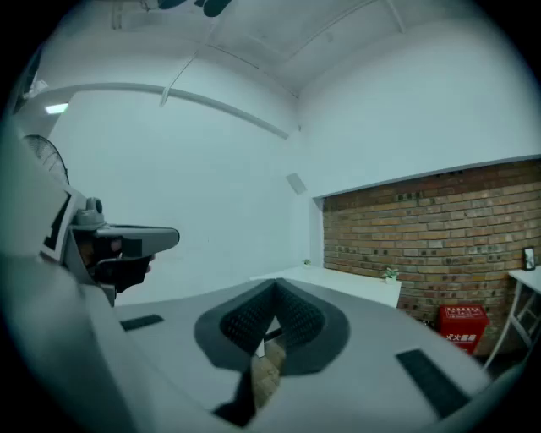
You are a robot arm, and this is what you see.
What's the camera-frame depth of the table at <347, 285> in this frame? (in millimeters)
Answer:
642 mm.
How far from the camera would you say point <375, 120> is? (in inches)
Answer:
28.3 in.
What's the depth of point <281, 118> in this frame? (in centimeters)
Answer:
124.0 cm.
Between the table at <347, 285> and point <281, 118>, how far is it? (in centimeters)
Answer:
165.3 cm.
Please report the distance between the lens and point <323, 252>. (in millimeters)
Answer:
1232 mm.
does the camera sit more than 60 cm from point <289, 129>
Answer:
Yes.
